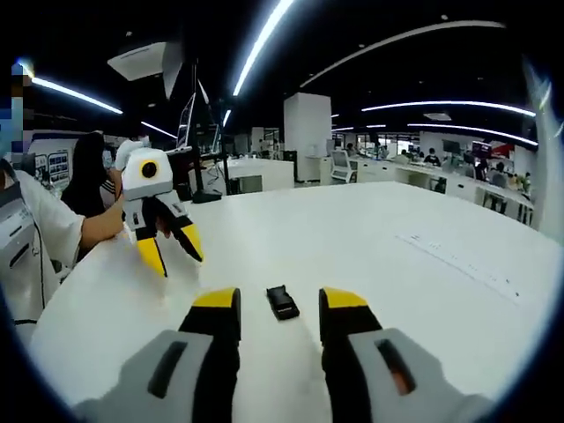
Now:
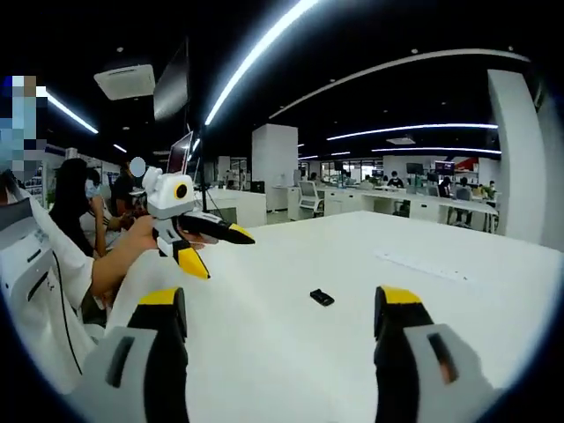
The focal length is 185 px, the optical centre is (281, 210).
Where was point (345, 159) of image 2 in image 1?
[381, 132]
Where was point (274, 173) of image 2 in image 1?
[307, 143]
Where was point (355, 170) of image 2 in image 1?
[391, 144]
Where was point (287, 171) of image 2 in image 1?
[320, 141]
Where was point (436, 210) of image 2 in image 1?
[473, 191]
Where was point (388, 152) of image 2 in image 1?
[424, 127]
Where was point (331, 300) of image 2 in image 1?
[297, 314]
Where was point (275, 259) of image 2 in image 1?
[256, 231]
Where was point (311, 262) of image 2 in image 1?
[303, 239]
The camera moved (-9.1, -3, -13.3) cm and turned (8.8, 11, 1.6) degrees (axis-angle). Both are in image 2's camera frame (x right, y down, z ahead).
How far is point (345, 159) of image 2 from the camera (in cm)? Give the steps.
Match in image 1: (381, 132)
Lens distortion: too large to triangulate
Depth by eye ≈ 535.9 cm
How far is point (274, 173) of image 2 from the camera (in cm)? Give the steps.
Match in image 1: (307, 143)
Lens distortion: small
Without the rotation = (307, 143) rotated by (-8.8, -11, -1.6) degrees = (270, 174)
Disparity in x = 270 - 274 = -4 px, too small to triangulate
Depth by eye ≈ 506.4 cm
